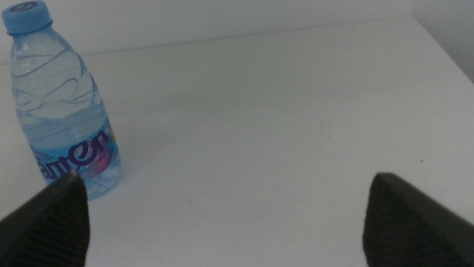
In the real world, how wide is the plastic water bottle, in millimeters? 62 millimeters
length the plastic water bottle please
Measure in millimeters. 164 millimeters
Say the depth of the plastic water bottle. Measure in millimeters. 344 millimeters
